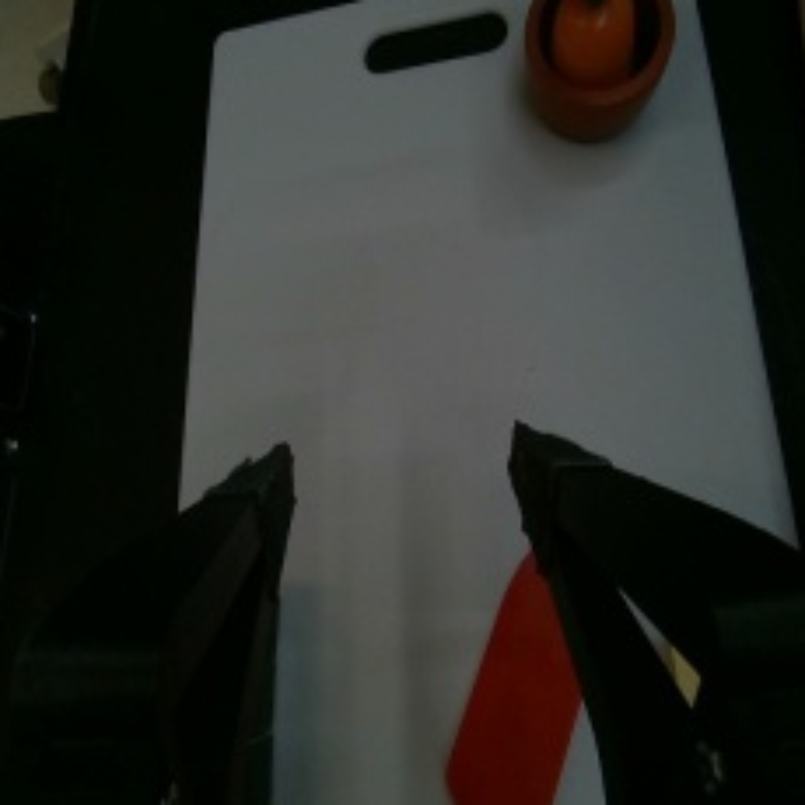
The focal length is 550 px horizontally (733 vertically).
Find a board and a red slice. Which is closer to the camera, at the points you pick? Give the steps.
Board: at (453, 302), depth ≈ 28.8 cm
Red slice: at (519, 729), depth ≈ 22.8 cm
Compare the depths: 22.8 < 28.8
Answer: red slice
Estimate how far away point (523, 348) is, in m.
0.273
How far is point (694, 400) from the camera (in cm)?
25.0
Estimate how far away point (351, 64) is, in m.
0.344
